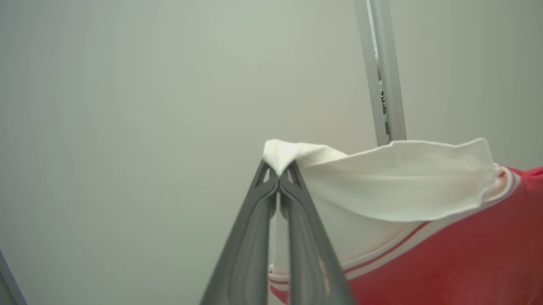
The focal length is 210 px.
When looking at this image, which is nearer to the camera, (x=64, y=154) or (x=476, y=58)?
(x=64, y=154)

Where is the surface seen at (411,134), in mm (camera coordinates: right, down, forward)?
(354, -31, 518)

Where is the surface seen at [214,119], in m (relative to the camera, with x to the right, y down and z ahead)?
(-0.132, -0.064, 0.483)

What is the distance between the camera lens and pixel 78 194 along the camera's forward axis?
475mm

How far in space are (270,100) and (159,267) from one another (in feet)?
1.639

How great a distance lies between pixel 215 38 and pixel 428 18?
0.520 meters

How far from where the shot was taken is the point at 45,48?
1.418 feet

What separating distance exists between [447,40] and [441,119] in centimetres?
19.9

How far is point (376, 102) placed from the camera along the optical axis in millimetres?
519

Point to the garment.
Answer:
[394, 186]

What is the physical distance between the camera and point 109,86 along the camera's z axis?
1.490 ft

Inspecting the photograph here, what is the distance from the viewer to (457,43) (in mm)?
504

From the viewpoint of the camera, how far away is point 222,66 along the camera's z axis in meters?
0.473

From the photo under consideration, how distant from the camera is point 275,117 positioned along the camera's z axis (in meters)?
0.496

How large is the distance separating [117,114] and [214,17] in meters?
0.314

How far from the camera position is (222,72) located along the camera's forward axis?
1.555ft
